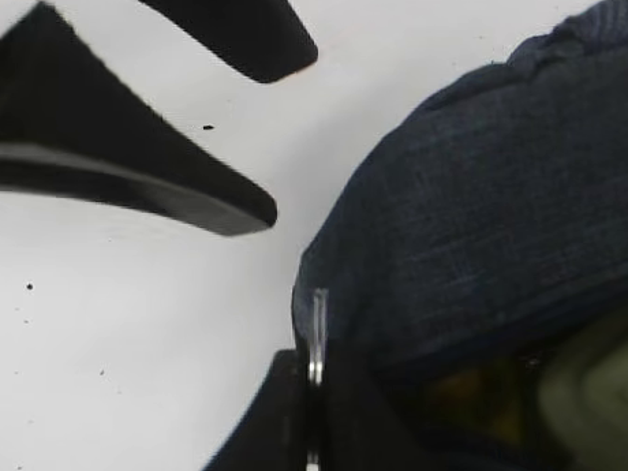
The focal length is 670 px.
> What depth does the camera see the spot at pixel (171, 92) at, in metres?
0.44 m
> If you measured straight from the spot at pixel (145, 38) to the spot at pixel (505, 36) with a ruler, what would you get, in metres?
0.24 m
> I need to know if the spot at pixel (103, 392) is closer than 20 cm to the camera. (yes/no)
no
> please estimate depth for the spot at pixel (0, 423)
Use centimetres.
31 cm
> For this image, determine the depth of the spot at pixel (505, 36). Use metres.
0.43 m
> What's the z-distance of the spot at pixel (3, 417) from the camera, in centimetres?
32 cm
